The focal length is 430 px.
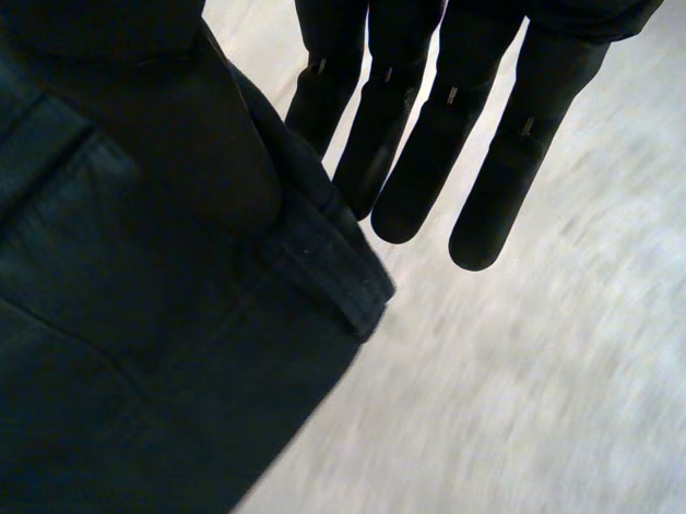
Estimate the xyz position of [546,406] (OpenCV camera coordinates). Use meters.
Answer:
(0.233, 0.171, 0.491)

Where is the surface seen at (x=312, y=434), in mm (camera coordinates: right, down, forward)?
(-35, 205, 496)

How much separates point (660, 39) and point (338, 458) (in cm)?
68.1

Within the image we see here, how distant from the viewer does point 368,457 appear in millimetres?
495

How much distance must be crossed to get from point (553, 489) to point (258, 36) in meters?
0.71

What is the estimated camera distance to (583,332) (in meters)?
0.51

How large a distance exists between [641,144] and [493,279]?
0.26m

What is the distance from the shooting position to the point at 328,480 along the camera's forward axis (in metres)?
0.48

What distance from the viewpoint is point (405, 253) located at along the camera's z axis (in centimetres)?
53.6

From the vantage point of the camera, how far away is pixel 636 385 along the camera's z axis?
48.6cm

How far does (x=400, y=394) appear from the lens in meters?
0.51

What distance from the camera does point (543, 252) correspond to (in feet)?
1.73

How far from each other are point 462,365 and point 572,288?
0.16m

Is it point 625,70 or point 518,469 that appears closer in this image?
point 518,469

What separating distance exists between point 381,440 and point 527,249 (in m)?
0.29

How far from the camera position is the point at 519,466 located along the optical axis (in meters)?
0.48

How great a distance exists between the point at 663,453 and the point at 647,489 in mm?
43

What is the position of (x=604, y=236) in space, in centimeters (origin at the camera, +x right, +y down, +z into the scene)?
(32.1, -2.5, 52.6)

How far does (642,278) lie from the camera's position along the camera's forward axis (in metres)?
0.51
